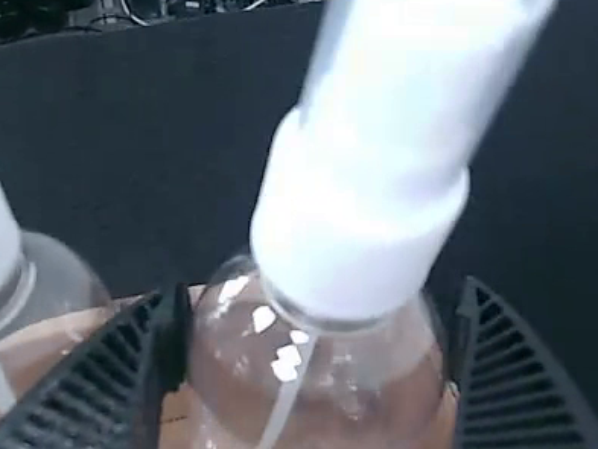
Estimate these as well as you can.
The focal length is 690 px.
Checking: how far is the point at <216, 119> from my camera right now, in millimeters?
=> 260 millimeters.
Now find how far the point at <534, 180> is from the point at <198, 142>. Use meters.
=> 0.120 meters.
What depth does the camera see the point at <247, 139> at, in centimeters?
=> 25.4 centimeters.
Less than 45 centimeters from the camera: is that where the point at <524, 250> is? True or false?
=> True.
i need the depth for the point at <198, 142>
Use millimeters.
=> 253 millimeters.
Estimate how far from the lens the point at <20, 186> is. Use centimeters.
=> 23.8 centimeters.
